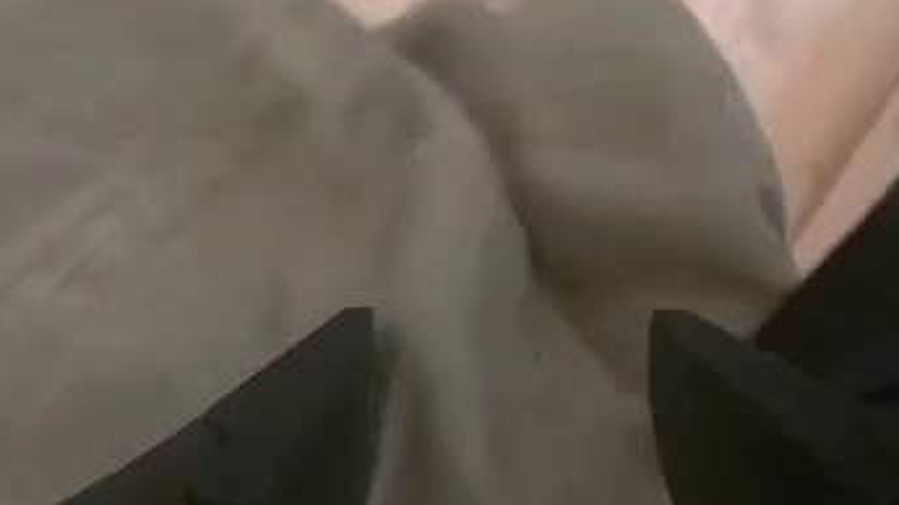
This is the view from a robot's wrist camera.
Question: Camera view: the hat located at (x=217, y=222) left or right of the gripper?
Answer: left

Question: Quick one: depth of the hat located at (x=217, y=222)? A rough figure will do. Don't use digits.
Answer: seventeen centimetres

